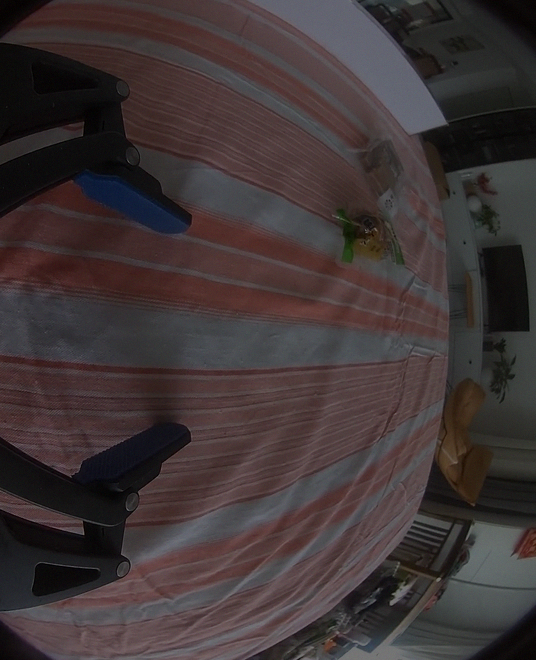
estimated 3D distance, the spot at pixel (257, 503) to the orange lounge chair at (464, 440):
179.1 cm
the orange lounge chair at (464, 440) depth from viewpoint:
124.8 cm
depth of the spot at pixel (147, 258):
10.7 cm
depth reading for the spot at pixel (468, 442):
144.0 cm
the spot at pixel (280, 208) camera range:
15.8 cm
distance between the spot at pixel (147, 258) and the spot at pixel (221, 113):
11.3 cm
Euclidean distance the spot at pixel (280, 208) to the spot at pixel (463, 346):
268.9 cm
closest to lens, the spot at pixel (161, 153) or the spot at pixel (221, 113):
the spot at pixel (161, 153)
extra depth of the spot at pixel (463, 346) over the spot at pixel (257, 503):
191.6 cm
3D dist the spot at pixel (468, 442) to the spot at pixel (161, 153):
226.2 cm
